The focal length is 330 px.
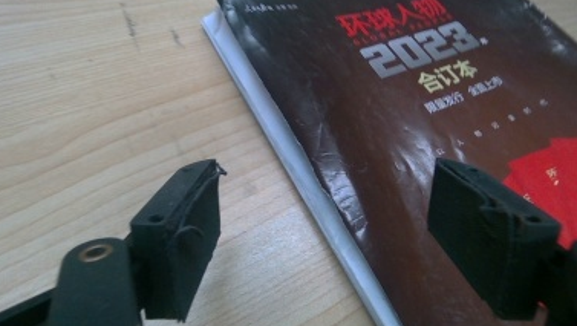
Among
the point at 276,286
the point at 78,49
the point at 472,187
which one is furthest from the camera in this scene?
the point at 78,49

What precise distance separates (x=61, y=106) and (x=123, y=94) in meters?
0.027

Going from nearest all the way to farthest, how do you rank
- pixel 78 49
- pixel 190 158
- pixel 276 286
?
pixel 276 286 → pixel 190 158 → pixel 78 49

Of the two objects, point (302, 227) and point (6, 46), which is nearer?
point (302, 227)

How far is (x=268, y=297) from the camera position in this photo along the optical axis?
0.125 meters

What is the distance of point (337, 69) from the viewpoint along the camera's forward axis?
0.175m

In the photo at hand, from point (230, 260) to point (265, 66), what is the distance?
0.096 m

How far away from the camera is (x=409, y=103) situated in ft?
0.560

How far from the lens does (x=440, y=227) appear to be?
0.095m

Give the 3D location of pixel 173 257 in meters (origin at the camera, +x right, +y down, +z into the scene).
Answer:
(-0.023, 0.019, 0.068)

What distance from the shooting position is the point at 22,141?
0.474 ft

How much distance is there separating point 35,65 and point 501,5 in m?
0.286

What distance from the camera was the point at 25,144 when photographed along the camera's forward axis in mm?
144

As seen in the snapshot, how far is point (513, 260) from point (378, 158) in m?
0.087

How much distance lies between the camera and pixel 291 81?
6.55 inches

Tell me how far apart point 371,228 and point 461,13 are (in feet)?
0.553

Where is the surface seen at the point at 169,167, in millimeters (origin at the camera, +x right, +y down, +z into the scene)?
(-52, 2, 146)

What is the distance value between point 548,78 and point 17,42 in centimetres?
29.5

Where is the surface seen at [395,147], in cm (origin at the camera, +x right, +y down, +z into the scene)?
(5.0, -0.7, 15.6)

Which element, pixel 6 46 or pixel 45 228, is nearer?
pixel 45 228

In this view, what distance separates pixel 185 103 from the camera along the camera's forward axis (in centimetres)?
16.3

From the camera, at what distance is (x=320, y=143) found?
151 millimetres

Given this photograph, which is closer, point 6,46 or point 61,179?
point 61,179
